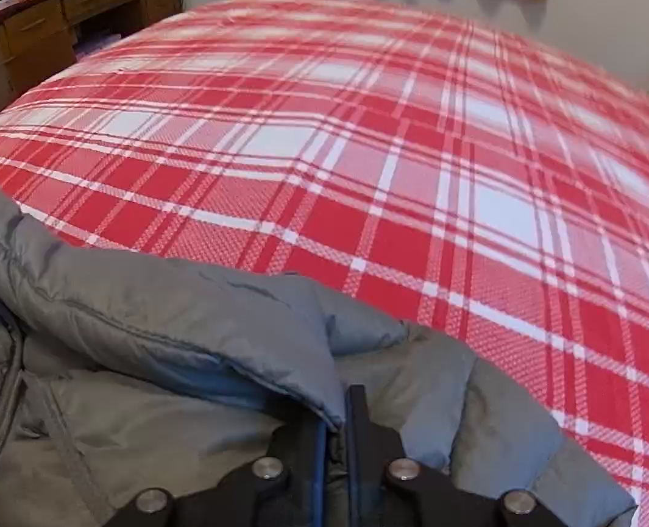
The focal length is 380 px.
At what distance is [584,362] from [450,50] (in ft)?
1.638

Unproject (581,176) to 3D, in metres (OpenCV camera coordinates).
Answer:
(0.223, -0.082, 0.268)

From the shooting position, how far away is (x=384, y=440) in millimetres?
85

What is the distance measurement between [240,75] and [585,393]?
0.405m

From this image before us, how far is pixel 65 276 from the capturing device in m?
0.120

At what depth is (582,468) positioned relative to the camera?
0.095 meters

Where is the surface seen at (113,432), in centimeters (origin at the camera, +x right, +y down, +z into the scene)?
(-7.0, 5.4, 10.0)

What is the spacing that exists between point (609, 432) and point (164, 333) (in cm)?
19.1

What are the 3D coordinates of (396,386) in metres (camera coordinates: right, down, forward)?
(0.024, 0.041, 0.119)

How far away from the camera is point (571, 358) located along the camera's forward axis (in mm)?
152

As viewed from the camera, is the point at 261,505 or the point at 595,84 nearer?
the point at 261,505

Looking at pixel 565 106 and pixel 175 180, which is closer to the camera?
pixel 175 180

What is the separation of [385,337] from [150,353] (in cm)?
8.4

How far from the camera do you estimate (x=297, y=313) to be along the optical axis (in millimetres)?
125

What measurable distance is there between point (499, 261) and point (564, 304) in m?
0.045

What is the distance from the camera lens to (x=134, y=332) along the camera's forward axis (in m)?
0.104

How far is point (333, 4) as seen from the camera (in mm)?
717

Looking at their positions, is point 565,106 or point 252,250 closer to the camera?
point 252,250

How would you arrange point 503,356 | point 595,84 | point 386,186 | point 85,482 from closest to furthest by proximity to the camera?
point 85,482 < point 503,356 < point 386,186 < point 595,84

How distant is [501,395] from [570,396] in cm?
5.6

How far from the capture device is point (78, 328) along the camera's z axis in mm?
110

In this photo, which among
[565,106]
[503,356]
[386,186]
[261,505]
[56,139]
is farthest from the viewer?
[565,106]

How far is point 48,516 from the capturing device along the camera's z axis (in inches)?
3.13
